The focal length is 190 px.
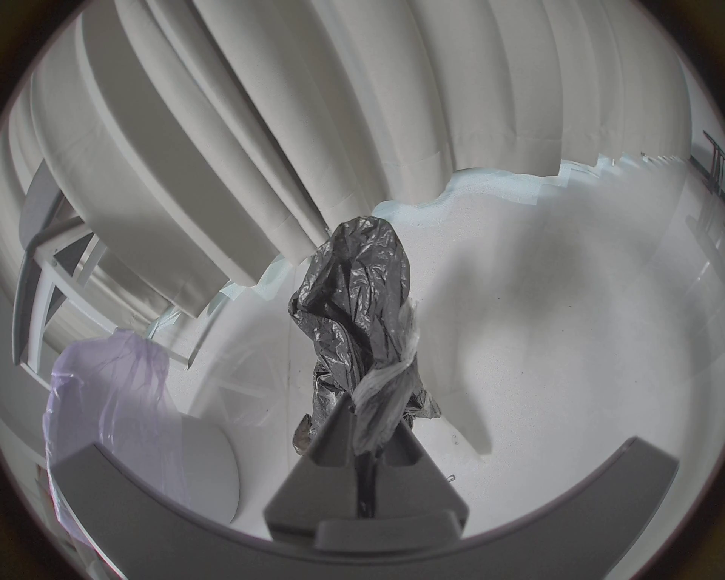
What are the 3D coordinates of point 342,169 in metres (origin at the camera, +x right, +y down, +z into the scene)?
(-0.027, -0.169, 0.247)

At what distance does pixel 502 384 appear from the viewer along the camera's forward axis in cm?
15.9

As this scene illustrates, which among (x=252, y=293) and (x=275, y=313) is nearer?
(x=275, y=313)

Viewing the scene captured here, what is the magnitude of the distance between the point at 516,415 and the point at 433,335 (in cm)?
12.4

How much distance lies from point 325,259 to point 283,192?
22.5 cm

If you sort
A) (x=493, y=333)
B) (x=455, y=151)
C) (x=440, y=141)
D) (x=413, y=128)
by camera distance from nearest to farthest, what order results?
(x=493, y=333) → (x=413, y=128) → (x=440, y=141) → (x=455, y=151)

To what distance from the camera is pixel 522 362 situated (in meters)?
0.162

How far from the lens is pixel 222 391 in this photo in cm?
27.4

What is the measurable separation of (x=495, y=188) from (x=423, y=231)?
20.8 centimetres

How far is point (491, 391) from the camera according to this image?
16.0cm

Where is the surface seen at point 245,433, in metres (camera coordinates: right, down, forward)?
(-0.167, 0.205, 0.217)

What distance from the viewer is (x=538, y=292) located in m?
0.194

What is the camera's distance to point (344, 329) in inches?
2.90

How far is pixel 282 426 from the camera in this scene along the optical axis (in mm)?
211

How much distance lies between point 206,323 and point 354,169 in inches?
19.42

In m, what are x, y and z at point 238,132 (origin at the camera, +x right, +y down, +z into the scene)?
(-0.148, -0.189, 0.169)

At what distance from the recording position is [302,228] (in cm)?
30.6

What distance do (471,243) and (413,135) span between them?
19.3 cm

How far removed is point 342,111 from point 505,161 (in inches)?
12.78

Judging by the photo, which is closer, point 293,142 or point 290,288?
point 293,142

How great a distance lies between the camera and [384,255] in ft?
0.225

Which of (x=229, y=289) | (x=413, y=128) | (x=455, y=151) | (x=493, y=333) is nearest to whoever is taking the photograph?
(x=493, y=333)

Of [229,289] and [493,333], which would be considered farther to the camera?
[229,289]
